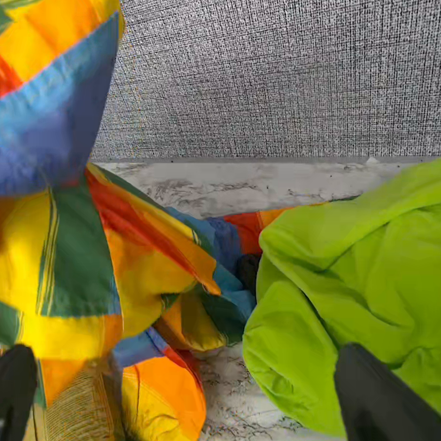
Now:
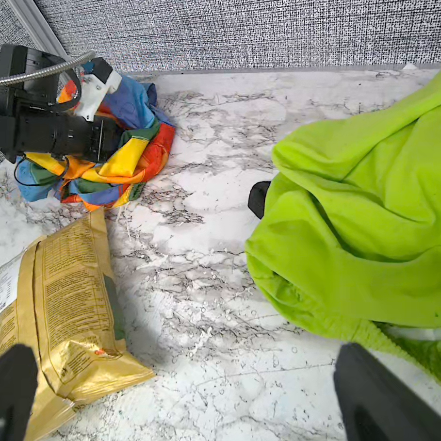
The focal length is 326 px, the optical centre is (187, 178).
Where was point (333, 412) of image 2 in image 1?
out of view
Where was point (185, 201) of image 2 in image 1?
hidden
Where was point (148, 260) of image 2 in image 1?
hidden
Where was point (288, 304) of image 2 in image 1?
[283, 396]
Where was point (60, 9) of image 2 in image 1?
hidden
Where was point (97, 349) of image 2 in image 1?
out of view
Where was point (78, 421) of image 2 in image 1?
out of view
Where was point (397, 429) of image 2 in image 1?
on the gripper
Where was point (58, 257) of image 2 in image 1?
hidden
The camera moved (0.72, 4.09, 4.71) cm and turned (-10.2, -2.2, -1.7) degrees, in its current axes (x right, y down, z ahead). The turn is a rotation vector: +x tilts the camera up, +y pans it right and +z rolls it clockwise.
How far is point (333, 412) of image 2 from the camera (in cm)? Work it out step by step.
Match in image 1: out of view, so can't triangulate
Estimated depth ≈ 29.4 cm
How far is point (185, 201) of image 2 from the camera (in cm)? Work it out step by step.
Match in image 1: hidden, so can't triangulate
Estimated depth ≈ 49.8 cm
